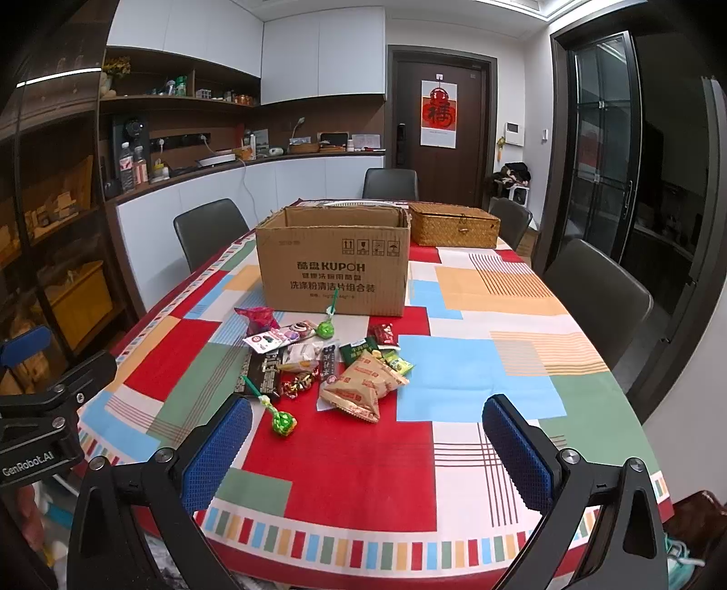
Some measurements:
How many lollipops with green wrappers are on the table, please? Two
how far is the black packet near (261, 372) from the patchwork tablecloth near (454, 364) in real life
Tell me briefly. Best guess: 0.25 meters.
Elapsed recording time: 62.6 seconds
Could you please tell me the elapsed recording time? The elapsed recording time is 62.6 seconds.
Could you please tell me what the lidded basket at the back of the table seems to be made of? Woven wicker or rattan
What is the direct line distance between the lidded wicker basket near (454, 224) and the open cardboard box near (332, 267)? Answer in a sentence. They're about 0.46 meters apart.
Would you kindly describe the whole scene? A dining table with a colourful covering stands in a home, with dark chairs around it. Assorted wrapped snacks and sweets lie in a pile on the table, near a box and a basket. Behind it are white cabinets, shelves and a door with a red decoration, while two gripper fingers reach in from the bottom of the view.
